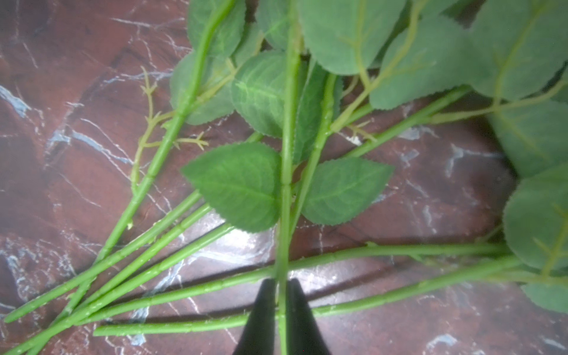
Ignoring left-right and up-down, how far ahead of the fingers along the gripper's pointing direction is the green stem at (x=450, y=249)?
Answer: 0.7 inches.
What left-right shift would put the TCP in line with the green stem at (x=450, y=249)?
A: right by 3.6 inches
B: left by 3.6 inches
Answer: A
